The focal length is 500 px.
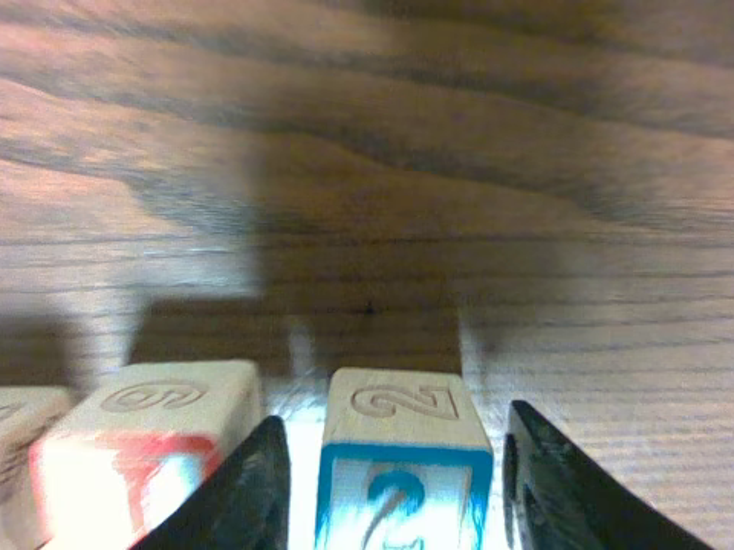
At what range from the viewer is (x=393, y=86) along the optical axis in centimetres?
9.9

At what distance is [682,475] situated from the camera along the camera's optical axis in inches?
4.63

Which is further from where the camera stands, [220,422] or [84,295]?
[84,295]

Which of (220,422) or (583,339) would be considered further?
(583,339)

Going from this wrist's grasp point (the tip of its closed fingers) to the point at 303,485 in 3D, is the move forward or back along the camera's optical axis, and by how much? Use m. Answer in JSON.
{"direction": "forward", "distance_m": 0.023}

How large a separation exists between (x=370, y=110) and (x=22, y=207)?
0.243ft

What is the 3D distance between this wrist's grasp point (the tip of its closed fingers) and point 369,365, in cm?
2.2

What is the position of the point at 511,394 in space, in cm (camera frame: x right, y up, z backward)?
(3.3, -2.8, -11.3)

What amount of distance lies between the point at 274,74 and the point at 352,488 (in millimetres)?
79

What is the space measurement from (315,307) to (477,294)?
35mm

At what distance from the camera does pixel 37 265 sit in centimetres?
10.6

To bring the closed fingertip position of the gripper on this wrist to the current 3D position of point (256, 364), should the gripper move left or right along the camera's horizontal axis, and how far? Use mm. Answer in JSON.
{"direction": "left", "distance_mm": 28}

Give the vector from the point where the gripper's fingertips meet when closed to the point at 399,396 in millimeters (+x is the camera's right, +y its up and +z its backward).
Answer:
(4, 10, -4)

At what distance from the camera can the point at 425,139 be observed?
10.1 cm

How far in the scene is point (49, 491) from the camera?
8.3 centimetres

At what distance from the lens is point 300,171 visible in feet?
0.335

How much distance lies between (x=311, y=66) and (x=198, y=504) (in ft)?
0.259

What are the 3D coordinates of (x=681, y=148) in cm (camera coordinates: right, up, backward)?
(6.6, 2.7, -10.1)

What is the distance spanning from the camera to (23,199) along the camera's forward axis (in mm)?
103

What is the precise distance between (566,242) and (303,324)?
0.196ft

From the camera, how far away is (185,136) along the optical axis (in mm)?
101

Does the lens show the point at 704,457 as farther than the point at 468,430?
Yes

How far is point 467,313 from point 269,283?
0.043 metres

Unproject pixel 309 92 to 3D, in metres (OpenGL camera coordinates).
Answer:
(-0.011, 0.036, -0.099)

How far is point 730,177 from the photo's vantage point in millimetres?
103
